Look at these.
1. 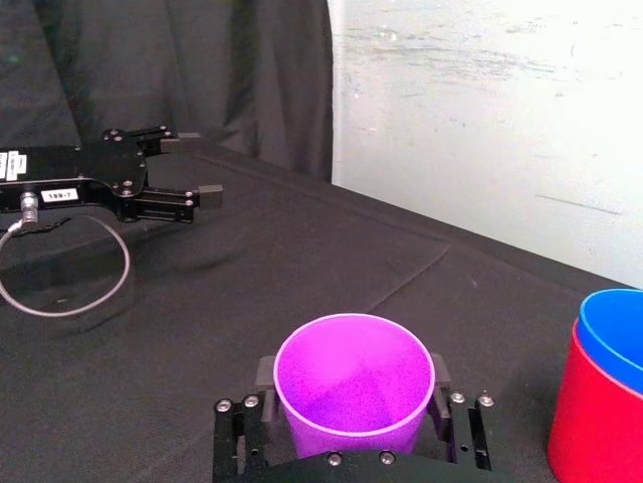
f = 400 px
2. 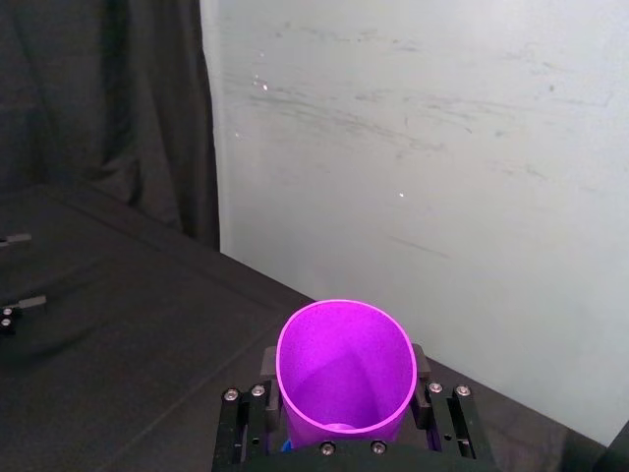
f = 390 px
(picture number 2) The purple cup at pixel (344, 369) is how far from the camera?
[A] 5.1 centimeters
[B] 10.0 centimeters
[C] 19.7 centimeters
C
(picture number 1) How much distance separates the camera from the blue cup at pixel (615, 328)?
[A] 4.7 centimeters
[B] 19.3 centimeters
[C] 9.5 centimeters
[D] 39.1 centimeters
B
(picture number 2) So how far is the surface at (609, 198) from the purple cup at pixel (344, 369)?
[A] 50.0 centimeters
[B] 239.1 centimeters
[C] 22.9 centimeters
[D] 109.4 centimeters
A
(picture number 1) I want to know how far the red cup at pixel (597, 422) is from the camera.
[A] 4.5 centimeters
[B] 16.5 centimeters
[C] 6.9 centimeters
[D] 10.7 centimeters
B
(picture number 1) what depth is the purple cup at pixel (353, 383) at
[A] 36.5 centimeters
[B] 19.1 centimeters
B
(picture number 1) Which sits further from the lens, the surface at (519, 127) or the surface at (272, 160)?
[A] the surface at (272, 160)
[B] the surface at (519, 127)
A
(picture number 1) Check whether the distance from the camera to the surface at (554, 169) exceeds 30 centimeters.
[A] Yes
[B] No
A
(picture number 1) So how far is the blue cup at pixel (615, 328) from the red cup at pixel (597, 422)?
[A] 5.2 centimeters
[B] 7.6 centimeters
A
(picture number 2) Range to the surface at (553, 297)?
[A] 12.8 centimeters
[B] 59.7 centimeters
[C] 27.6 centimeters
B
